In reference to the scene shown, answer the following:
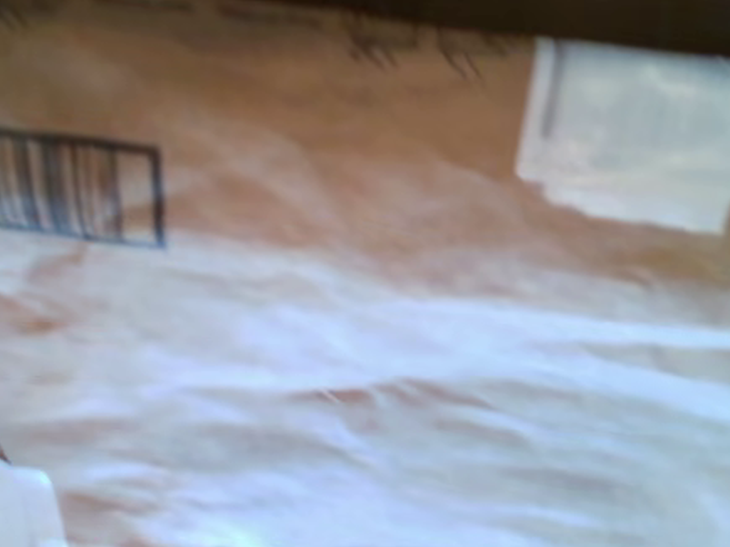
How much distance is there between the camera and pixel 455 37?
0.280 metres

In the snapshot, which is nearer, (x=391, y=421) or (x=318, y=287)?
(x=318, y=287)

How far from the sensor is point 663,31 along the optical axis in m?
0.346

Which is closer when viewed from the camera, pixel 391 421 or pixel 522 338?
pixel 522 338

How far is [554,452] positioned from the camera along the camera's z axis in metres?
0.396

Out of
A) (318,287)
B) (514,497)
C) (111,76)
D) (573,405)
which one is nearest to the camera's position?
(111,76)

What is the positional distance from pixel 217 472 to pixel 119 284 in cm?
13.4

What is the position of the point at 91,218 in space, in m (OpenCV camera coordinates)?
(-0.083, -0.017, 0.308)

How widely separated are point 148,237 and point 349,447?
14.0 centimetres

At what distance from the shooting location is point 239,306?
332 mm

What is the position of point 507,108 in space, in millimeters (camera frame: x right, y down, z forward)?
(38, -44, 277)

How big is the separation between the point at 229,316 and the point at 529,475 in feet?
0.485

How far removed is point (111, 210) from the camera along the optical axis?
1.000ft

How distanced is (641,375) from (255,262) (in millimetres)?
136

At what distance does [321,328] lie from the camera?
33.8 centimetres

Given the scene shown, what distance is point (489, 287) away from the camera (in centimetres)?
30.7

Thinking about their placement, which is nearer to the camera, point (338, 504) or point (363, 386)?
point (363, 386)

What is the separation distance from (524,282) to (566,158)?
0.136 feet

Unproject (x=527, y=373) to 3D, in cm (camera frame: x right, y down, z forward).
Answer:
(5.6, 3.5, 35.6)

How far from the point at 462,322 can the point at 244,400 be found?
0.351ft

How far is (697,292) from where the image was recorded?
0.301 meters

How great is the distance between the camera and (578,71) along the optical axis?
0.272 meters

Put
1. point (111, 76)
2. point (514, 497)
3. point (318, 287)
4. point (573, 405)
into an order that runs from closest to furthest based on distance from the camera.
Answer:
point (111, 76), point (318, 287), point (573, 405), point (514, 497)
